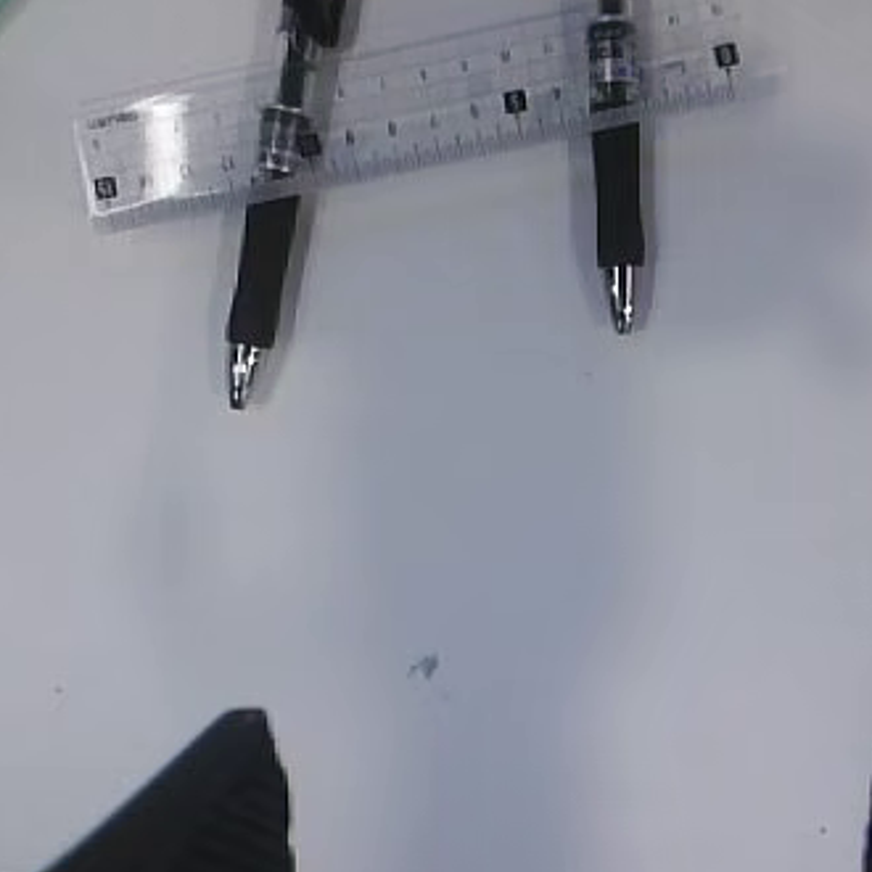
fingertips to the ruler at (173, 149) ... 235 mm.
